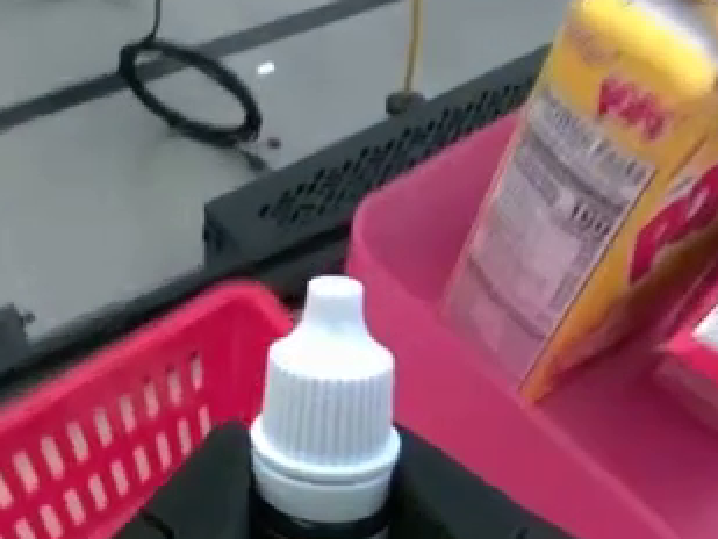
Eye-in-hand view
Operator: If I drew a straight line from the white-capped bottle at [324, 500] to the red tray at [54, 500], how long would it be? [centimetres]
Robot: 11.8
Operator: How much farther from the camera is pixel [477, 145] than the white-capped bottle at [324, 500]? [centimetres]
Robot: 13.7
Operator: Need depth of pixel [256, 219] from the camera. [centimetres]
Robot: 64.1
Operator: pixel [149, 509] or the red tray at [54, 500] nearer to camera
Robot: pixel [149, 509]
Operator: How much distance separates the camera from pixel [598, 80]? [centimetres]
Robot: 17.1
Operator: How far is pixel [36, 73] to pixel [256, 219]? [centimetres]
Robot: 116.5
Operator: Which object, pixel [419, 117] or pixel [36, 73], has more distance to the camera?
Robot: pixel [36, 73]
Operator: How much distance separates the camera from pixel [496, 307]? [centimetres]
Robot: 22.8
